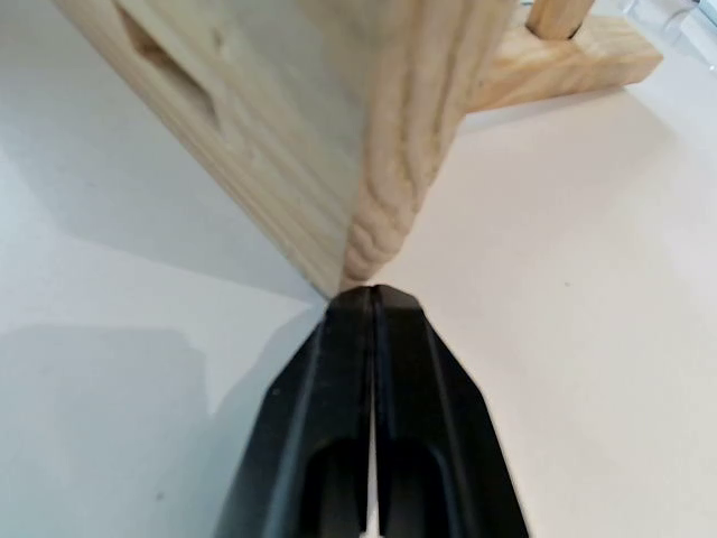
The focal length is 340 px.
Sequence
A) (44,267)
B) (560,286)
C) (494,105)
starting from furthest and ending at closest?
1. (494,105)
2. (560,286)
3. (44,267)

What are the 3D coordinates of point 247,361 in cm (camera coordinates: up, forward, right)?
(-1.9, 8.4, -2.9)

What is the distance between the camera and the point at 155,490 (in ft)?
0.228

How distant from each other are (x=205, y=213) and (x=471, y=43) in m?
0.081

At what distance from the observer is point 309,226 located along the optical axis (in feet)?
0.269

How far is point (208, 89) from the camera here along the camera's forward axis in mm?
79

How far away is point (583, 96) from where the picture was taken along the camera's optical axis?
0.208 meters

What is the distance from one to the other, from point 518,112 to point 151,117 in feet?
0.549

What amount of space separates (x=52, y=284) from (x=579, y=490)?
0.143 metres

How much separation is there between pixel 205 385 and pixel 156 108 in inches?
3.65

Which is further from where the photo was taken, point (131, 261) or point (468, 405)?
point (131, 261)

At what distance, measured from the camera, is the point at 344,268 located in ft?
0.274

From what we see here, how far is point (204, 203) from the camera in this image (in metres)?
0.104

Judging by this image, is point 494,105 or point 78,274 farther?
point 494,105

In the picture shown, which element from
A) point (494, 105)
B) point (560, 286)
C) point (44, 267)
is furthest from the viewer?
point (494, 105)

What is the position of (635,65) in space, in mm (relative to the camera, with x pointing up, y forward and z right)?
(134, 206, 166)

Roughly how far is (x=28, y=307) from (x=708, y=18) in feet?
2.396

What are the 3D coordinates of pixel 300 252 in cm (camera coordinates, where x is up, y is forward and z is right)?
(0.9, 9.4, -1.8)

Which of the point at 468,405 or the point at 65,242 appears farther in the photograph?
the point at 65,242

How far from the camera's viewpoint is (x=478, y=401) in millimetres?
62

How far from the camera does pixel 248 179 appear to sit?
93 mm

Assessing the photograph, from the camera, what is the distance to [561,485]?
0.291 ft

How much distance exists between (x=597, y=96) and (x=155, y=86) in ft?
0.801
